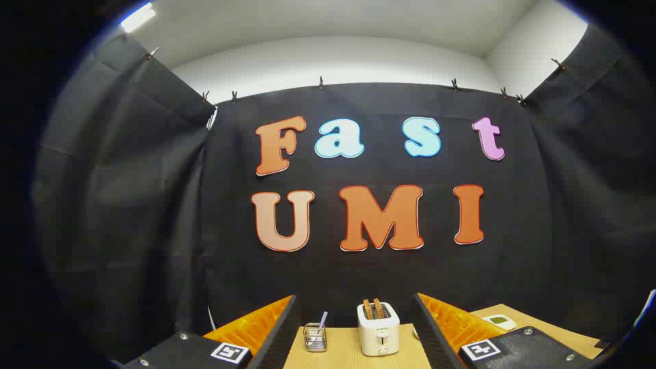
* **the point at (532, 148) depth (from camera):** 90.0 cm
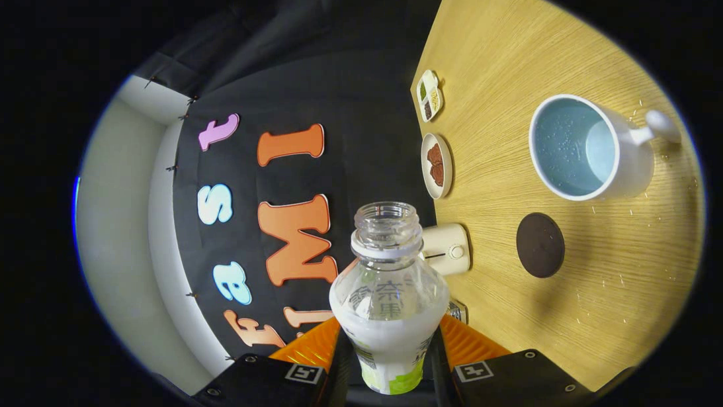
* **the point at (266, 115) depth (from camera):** 81.5 cm
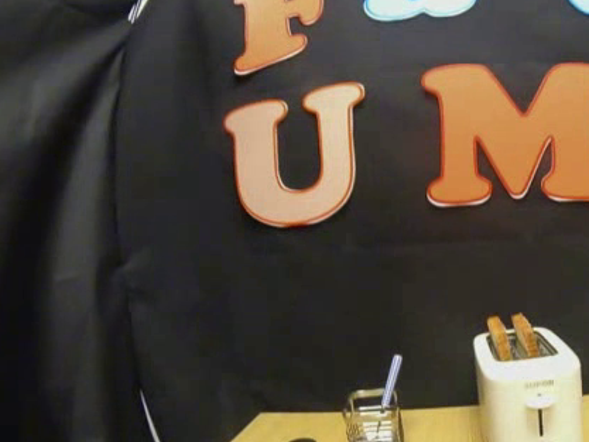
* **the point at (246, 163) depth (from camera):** 87.4 cm
